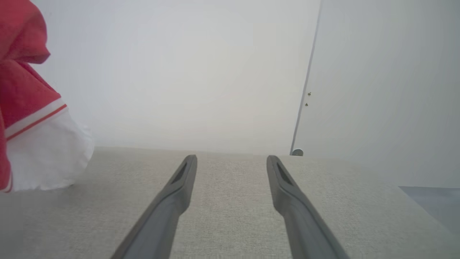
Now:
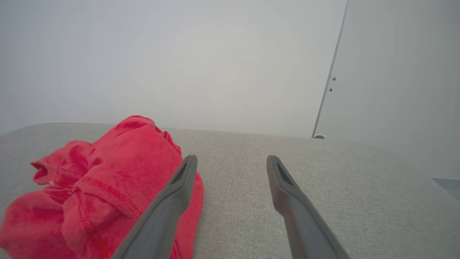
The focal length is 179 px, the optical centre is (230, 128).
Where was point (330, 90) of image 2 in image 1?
[306, 104]
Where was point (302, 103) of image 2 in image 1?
[279, 118]
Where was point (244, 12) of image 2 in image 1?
[217, 28]
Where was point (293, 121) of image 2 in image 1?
[271, 136]
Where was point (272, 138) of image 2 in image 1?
[247, 159]
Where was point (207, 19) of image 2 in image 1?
[179, 34]
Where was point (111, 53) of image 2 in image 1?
[75, 67]
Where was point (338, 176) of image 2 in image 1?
[313, 201]
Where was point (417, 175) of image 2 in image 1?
[392, 194]
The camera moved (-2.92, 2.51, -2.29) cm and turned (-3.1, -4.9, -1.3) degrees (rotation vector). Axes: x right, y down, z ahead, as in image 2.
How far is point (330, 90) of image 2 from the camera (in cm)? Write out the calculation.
In image 1: (306, 104)
Lens distortion: small
Corrected for the turn = (306, 104) rotated by (3.1, 4.9, 1.3) degrees = (326, 95)
Parallax in y = 95 − 90 = 5 px, too small to triangulate
Depth by eye ≈ 62.5 cm
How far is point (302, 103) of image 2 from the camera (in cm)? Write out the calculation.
In image 1: (279, 118)
Lens distortion: small
Corrected for the turn = (279, 118) rotated by (3.1, 4.9, 1.3) degrees = (296, 109)
Parallax in x = 296 − 302 = -6 px, too small to triangulate
Depth by eye ≈ 60.5 cm
